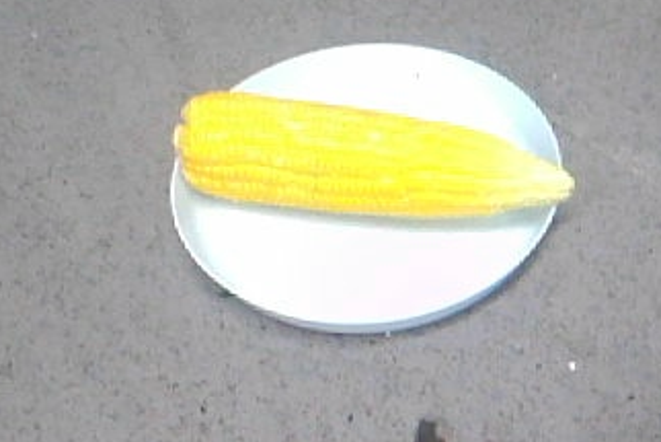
At its longest, the corn measures roughly 180 mm.
The real width of the corn is roughly 45 mm.
The range from the camera to the plate is 453 mm.
